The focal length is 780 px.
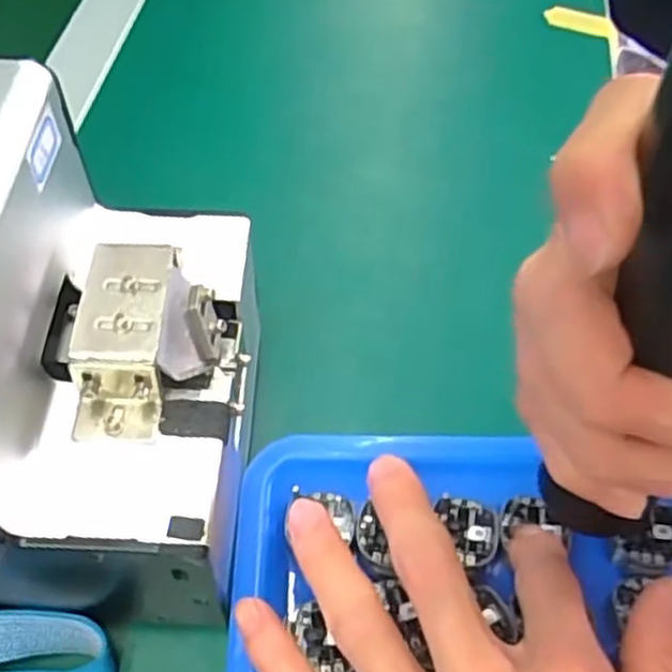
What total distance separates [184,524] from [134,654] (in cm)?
8.7

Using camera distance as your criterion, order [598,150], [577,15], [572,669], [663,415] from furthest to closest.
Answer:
[577,15] → [572,669] → [663,415] → [598,150]

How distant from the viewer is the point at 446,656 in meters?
0.213

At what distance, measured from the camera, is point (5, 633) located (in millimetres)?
259

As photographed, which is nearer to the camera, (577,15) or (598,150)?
(598,150)

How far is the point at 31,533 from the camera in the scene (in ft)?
0.688

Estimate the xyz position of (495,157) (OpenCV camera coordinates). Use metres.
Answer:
(0.089, -0.100, 0.428)

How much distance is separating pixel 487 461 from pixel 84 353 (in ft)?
0.490

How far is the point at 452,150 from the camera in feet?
1.411

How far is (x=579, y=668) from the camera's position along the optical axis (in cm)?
20.1

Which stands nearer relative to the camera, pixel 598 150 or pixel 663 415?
pixel 598 150

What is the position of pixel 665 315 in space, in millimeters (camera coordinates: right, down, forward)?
(71, -5, 169)

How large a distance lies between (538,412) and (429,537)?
0.191ft

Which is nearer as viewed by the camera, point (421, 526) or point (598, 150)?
point (598, 150)

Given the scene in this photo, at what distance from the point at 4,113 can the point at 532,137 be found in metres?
0.308

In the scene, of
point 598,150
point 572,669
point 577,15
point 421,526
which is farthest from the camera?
point 577,15

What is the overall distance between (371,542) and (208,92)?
28.5 centimetres

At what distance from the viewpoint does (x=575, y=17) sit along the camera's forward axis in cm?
47.8

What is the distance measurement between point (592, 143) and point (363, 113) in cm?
30.4

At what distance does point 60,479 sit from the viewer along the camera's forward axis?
0.219 m

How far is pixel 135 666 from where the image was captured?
0.271 metres

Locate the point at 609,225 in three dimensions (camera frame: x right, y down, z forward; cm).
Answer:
(5.2, -2.1, 14.8)

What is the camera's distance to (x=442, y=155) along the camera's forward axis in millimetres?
427
